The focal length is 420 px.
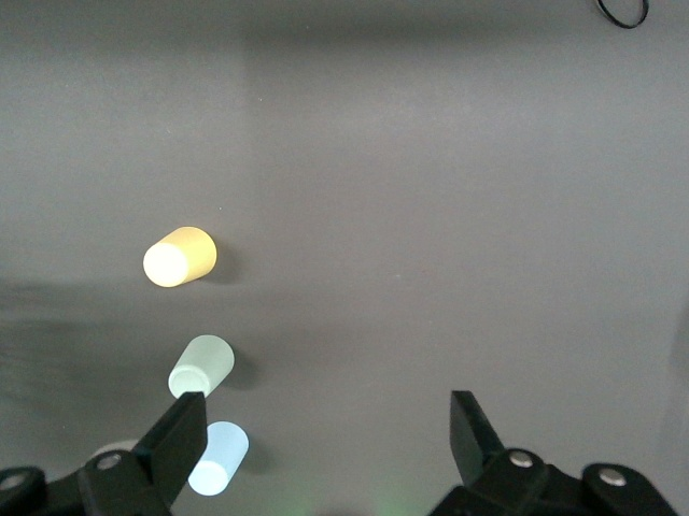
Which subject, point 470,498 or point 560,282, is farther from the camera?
point 560,282

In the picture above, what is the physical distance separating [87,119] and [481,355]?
0.655m

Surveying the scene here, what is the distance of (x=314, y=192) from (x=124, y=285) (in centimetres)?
31.5

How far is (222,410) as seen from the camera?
657mm

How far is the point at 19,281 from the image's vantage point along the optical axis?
0.611 meters

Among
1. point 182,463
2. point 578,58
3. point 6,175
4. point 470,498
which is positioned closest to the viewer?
point 470,498

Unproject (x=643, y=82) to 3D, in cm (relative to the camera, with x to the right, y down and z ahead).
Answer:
(39.1, -23.5, 54.6)

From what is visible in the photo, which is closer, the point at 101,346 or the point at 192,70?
the point at 192,70

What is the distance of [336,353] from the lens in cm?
63.4

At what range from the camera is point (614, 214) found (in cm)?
58.4

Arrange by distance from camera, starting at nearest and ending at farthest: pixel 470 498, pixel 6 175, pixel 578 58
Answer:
pixel 470 498
pixel 578 58
pixel 6 175

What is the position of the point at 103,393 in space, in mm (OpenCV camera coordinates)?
(-384, 212, 651)

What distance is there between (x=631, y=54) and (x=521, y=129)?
165mm

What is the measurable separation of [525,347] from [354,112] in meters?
0.428

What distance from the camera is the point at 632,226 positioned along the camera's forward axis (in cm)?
58.8

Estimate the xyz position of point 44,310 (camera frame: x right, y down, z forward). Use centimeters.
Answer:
(-45.6, 7.6, 62.1)

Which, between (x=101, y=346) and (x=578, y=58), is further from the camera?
(x=101, y=346)

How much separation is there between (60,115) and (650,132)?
0.801 meters

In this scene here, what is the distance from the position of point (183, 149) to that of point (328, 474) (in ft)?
1.813

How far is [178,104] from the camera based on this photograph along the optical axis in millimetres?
556

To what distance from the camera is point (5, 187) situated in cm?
58.1

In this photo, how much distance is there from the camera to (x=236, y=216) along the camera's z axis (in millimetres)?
589

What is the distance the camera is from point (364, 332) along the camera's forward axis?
626 millimetres
